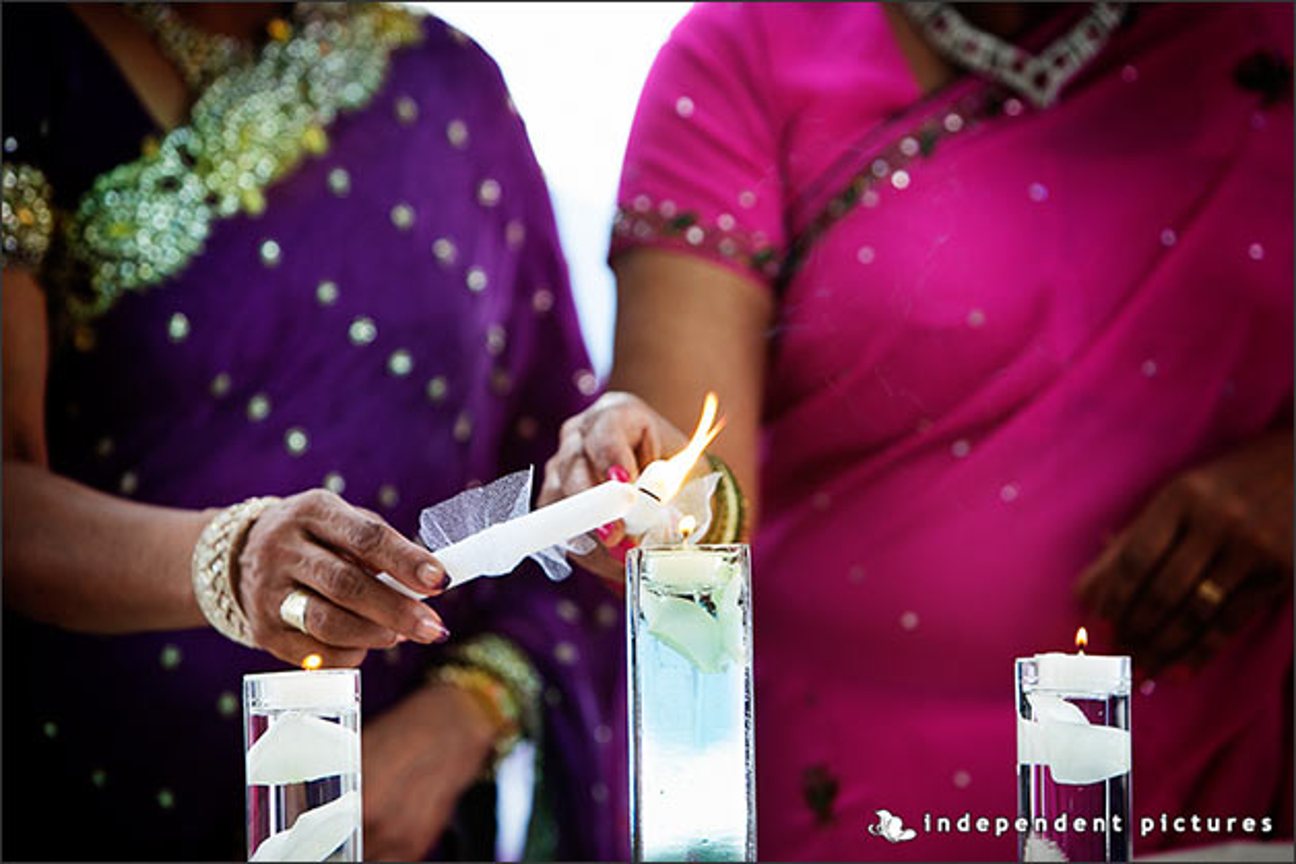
Depth estimate for the lit candle located at (572, 514), please. Tell me briefly. Answer: It's roughly 99.3 cm from the lens.
Please estimate the real-world length of the candle flame located at (692, 450), taking its longest visible dimension. Tell me briefly. Answer: Looks like 5.1 cm.
Could you tell me how long the gold bangle located at (221, 568) is in the real world? Tell me briefly. Answer: Roughly 7.0 cm at its longest.
Any idea how far the candle flame located at (692, 450) is from the gold bangle located at (221, 568)? Tell me briefly. Answer: Close to 31.7 cm.
